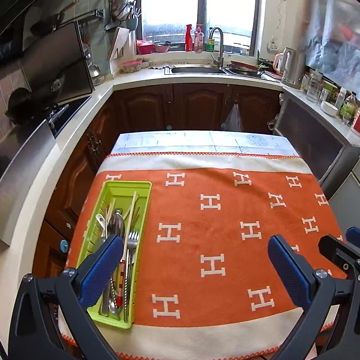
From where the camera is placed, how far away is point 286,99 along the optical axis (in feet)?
2.837

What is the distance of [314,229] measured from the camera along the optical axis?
315mm

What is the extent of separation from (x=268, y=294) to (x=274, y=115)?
3.798 ft

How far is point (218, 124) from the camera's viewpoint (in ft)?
3.527

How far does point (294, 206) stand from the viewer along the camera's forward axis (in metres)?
0.365

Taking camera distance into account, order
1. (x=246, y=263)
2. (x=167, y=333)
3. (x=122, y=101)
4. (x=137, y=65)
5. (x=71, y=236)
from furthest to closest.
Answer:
(x=137, y=65) → (x=122, y=101) → (x=71, y=236) → (x=246, y=263) → (x=167, y=333)

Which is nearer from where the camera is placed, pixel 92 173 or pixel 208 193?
pixel 208 193

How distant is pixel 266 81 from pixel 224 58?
1.657 feet

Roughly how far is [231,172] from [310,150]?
26.70 inches

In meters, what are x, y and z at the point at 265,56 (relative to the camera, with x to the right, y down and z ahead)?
(0.719, -1.113, 1.093)

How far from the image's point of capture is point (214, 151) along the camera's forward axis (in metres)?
0.515

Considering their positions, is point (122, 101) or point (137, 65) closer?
point (122, 101)

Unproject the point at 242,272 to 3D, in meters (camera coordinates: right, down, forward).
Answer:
(0.114, 0.172, 0.274)

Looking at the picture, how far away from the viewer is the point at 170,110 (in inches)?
38.47

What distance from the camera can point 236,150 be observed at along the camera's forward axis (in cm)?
51.8

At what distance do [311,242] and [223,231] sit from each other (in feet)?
0.733

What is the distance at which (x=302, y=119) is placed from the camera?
0.772 meters
